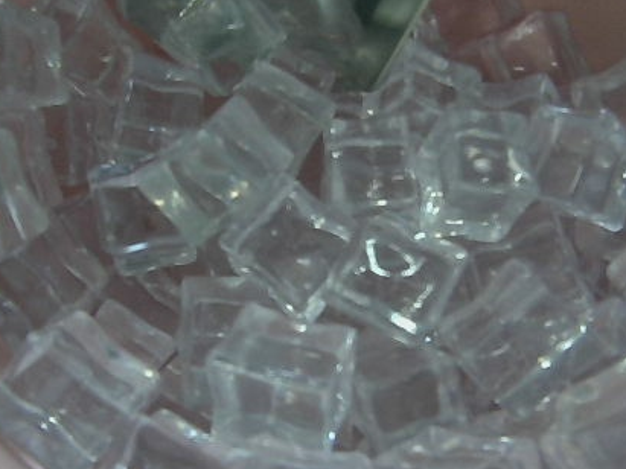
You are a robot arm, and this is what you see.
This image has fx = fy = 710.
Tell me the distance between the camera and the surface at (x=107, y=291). Looks like 169 millimetres.
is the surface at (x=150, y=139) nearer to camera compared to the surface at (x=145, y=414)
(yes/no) no
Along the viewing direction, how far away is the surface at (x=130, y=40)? It's roughly 185 millimetres from the lens.
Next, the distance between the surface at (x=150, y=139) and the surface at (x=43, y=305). Best guess: 48 millimetres.
